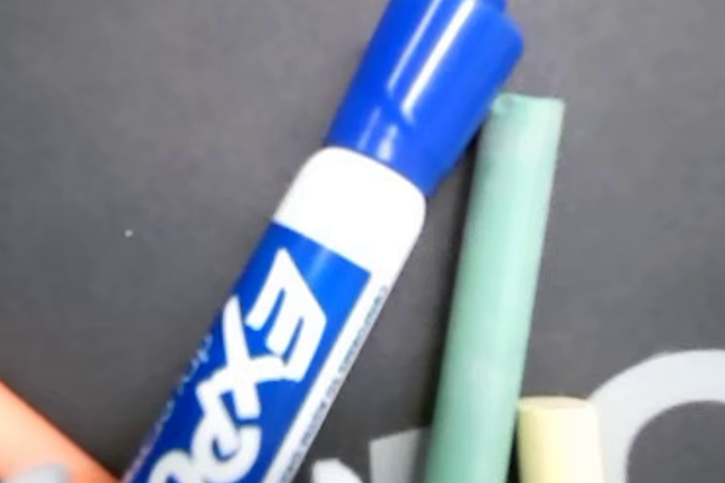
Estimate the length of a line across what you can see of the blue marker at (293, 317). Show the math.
Real span: about 1.6 cm
Edge pixels: (234, 284), (357, 353)
Span in pixels = sqrt((357 - 234)^2 + (353 - 284)^2) = 141 px
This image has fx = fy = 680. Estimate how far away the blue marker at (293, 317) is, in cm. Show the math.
Depth = focal length * real span / span in pixels = 680 * 1.6 / 141 = 7.7 cm
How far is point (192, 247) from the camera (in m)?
0.099
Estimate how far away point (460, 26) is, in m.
0.078
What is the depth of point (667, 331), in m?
0.089
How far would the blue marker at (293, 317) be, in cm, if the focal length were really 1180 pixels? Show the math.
Depth = focal length * real span / span in pixels = 1180 * 1.6 / 141 = 13.4 cm
